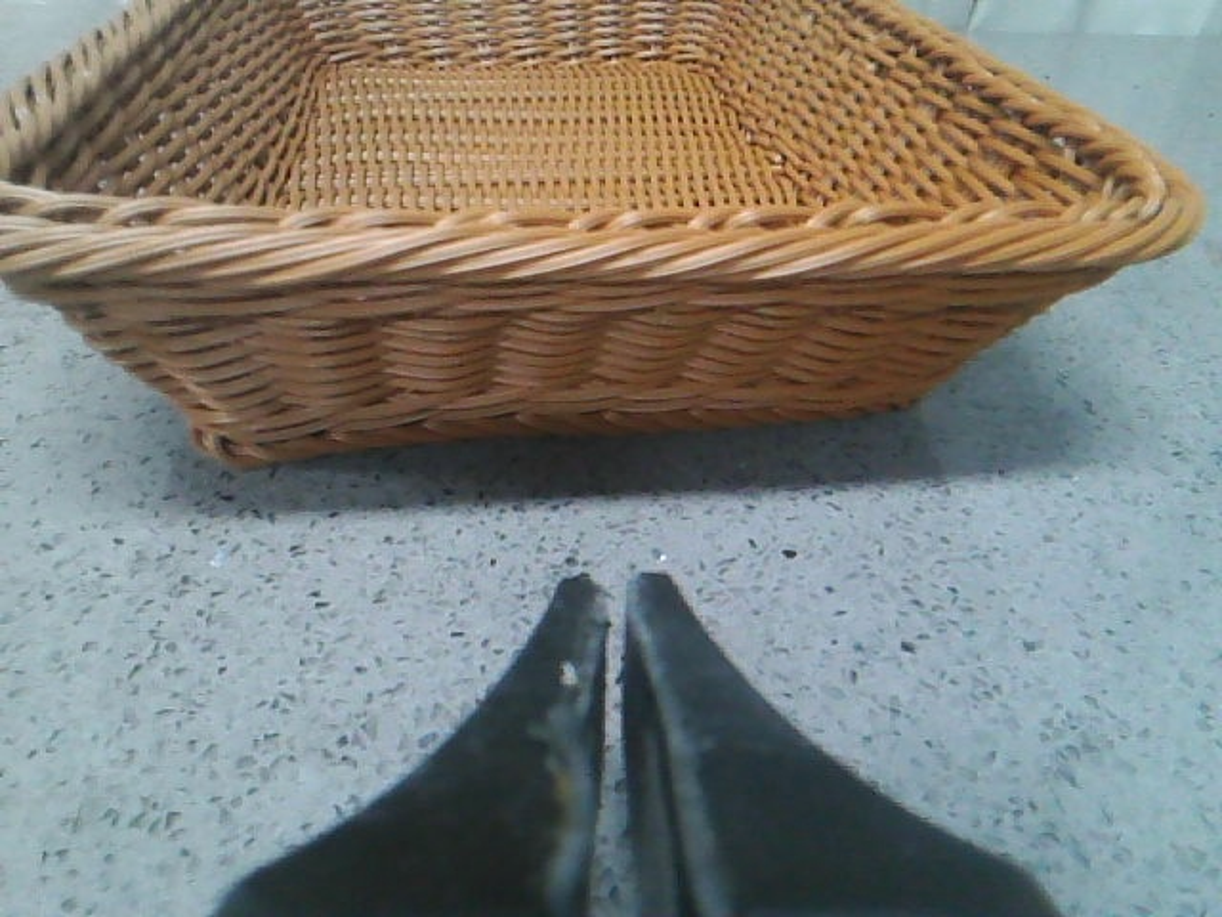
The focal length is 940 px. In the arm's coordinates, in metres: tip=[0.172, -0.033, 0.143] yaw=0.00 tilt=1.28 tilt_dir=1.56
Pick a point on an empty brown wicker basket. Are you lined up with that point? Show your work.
Empty brown wicker basket: at (575, 325)
Going straight down, the gripper lands at: (587, 851)
Error right in the picture ~ -0.007 m
Error up in the picture ~ 0.074 m
Picture right, in the arm's axes = (cos(yaw), sin(yaw)) = (cos(0.00), sin(0.00)) = (1.000, 0.000)
Picture up, in the arm's axes = (-sin(yaw), cos(yaw)) = (0.000, 1.000)
Move = error right * picture right + error up * picture up = -0.007 * (1.000, 0.000) + 0.074 * (0.000, 1.000) = (-0.007, 0.074) m
New position = tip + move = (0.172, -0.033) + (-0.007, 0.074) = (0.165, 0.041) m
Distance to move = sqrt((-0.007)**2 + 0.074**2) = 0.074 m
Lined up (within 0.02 m)? 0.074 >= 0.02, so no
